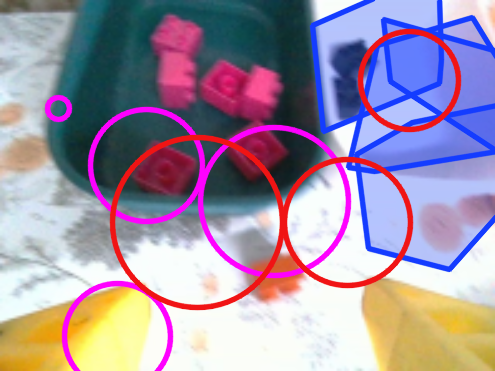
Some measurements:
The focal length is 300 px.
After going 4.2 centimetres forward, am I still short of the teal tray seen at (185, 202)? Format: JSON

{"value": true}

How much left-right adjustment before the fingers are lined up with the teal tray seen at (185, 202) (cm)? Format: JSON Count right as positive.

{"right_cm": -3.7}

